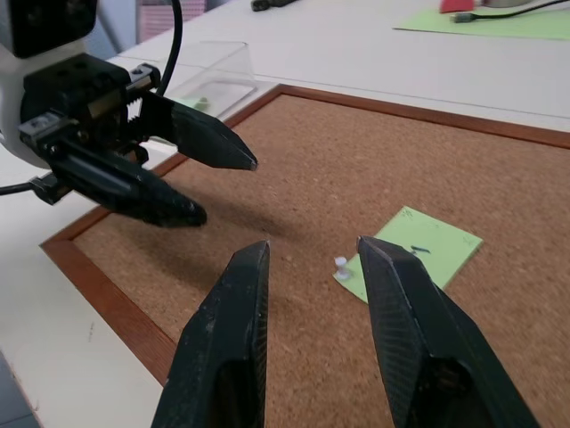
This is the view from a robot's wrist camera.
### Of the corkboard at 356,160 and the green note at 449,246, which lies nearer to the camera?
The nearer one is the green note.

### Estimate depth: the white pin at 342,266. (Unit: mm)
Approximately 202 millimeters.

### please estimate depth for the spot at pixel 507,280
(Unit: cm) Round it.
18 centimeters from the camera.

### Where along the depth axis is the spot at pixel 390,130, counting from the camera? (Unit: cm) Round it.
It's about 30 centimeters away.

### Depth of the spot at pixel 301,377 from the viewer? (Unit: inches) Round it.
About 6 inches from the camera.

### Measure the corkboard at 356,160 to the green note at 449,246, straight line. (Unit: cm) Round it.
approx 10 centimeters

